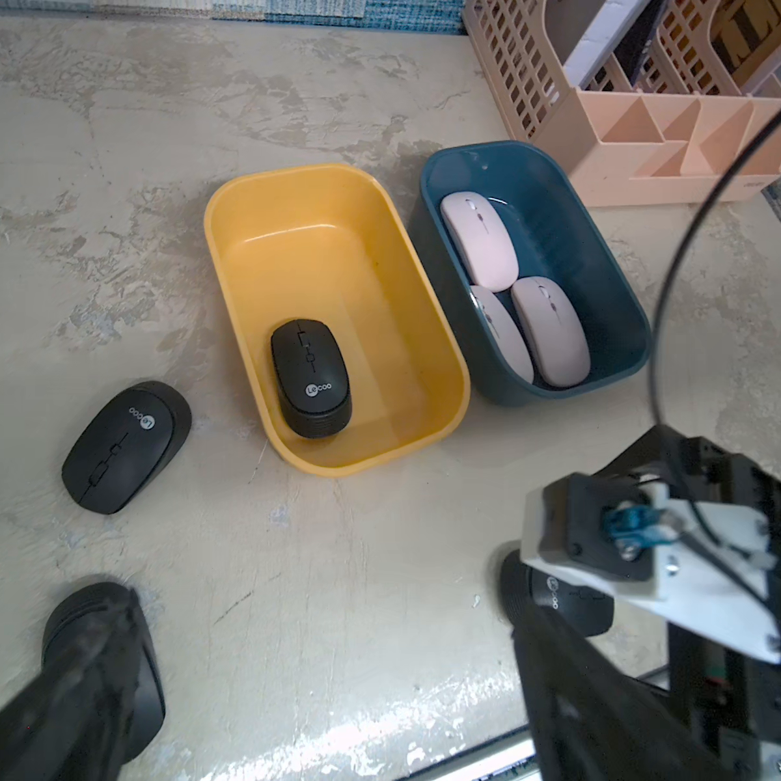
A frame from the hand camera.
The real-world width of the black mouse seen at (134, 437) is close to 0.058 meters.
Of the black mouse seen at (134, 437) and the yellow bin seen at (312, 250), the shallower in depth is the black mouse.
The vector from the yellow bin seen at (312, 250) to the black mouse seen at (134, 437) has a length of 0.224 meters.
